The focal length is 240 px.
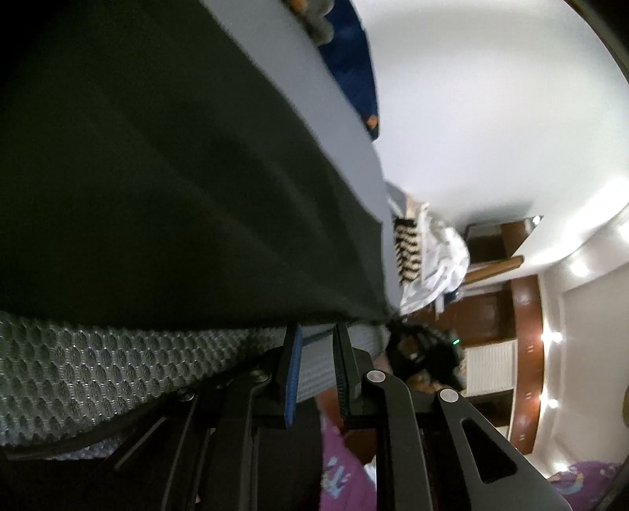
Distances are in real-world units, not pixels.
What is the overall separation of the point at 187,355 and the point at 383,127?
81.7 centimetres

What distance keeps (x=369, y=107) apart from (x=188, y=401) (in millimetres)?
683

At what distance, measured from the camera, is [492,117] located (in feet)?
1.739

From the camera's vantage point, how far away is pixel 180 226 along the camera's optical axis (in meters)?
0.094

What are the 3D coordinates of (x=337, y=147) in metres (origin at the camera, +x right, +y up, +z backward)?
(0.033, 0.175, -0.328)

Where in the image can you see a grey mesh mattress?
[79,370]

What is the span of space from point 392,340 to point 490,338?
13.573ft

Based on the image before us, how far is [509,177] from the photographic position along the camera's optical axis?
79.1 cm

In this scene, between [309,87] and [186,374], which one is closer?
[186,374]

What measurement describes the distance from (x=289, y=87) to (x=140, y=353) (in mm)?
278

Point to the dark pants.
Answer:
(165, 188)

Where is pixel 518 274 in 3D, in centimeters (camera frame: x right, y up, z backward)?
(287.6, -12.2, -252.9)

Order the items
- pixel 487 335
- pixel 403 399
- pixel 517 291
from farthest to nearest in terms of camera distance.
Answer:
pixel 487 335, pixel 517 291, pixel 403 399

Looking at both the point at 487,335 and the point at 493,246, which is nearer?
the point at 493,246

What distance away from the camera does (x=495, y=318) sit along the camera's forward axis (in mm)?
3195

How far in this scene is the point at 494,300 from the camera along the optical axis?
3.298 metres

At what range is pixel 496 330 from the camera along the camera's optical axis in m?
3.130

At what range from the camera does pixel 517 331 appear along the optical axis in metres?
2.572

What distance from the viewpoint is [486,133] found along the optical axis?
60.7 centimetres
